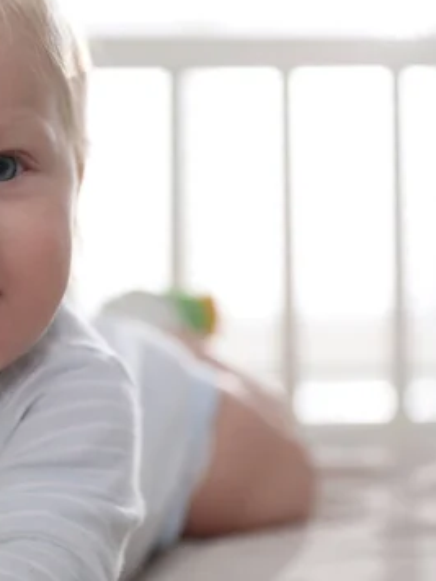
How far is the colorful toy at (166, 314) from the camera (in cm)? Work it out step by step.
Edges: (104, 305), (216, 322)
True size: about 10.9 cm
Size in the image = sqrt((216 - 104)^2 + (322 - 305)^2) = 113 px
Focal length: about 1400 px
Depth = focal length * true size / size in the image = 1400 * 10.9 / 113 = 135.0 cm
